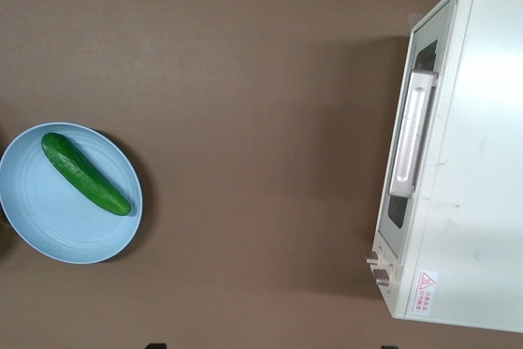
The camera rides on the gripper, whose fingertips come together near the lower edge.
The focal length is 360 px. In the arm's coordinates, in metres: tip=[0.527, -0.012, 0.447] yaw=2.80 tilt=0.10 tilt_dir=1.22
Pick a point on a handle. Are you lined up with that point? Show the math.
Handle: at (423, 80)
Going straight down, the gripper lands at: (298, 192)
Offset right in the image ≈ 0.136 m
Offset up in the image ≈ 0.143 m
Image right, in the arm's axes = (cos(yaw), sin(yaw)) = (cos(2.80), sin(2.80)) = (-0.942, 0.335)
Image up, in the arm's axes = (-sin(yaw), cos(yaw)) = (-0.335, -0.942)
Move = offset right × image right + offset up × image up = 0.136 × (-0.942, 0.335) + 0.143 × (-0.335, -0.942) = (-0.176, -0.089) m
New position = tip + move = (0.527, -0.012) + (-0.176, -0.089) = (0.351, -0.101) m
Length of the move = √((-0.176)² + (-0.089)²) = 0.197 m
Lined up (within 0.02 m)? 0.197 ≥ 0.02, so no
